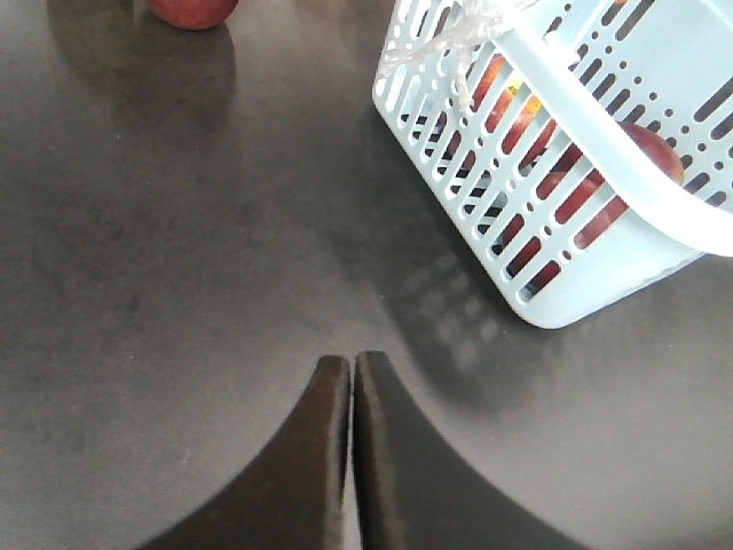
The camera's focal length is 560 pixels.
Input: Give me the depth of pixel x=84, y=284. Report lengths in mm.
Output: About 301 mm.
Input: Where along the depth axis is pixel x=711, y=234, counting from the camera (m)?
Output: The depth is 0.228 m.
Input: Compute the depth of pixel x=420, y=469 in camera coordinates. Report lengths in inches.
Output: It's roughly 3.0 in from the lens.
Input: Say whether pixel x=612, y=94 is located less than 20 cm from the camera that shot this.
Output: no
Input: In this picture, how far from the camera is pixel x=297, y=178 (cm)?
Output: Somewhere near 37.7 cm.
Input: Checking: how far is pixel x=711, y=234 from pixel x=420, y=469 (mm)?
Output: Straight line: 207 mm.
